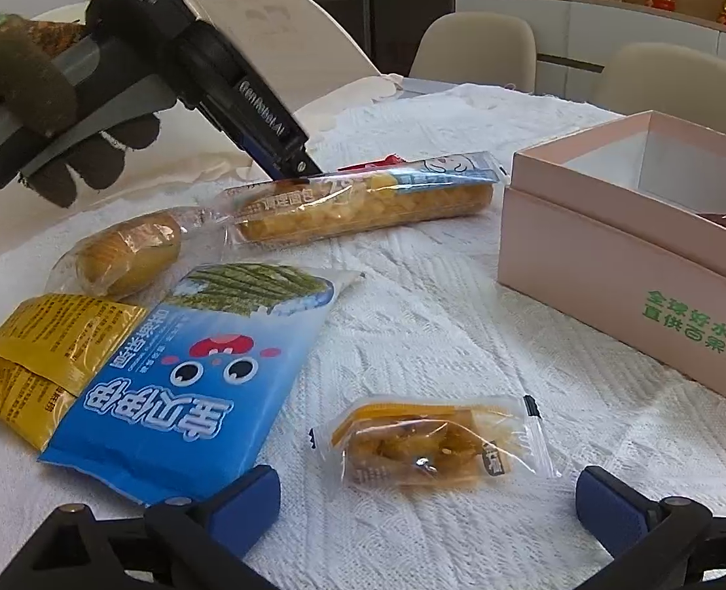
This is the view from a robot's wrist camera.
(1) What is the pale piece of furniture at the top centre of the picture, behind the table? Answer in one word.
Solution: Chair
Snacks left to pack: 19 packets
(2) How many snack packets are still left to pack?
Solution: 19 packets
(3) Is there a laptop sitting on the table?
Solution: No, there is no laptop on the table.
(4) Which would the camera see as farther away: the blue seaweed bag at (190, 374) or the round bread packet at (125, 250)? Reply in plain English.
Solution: The round bread packet, I'd say.
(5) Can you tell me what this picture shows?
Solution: Several packaged snacks and an open pink box sit on a table with a textured white cover, with gripper jaws in the foreground and another gripper reaching toward a long snack packet.
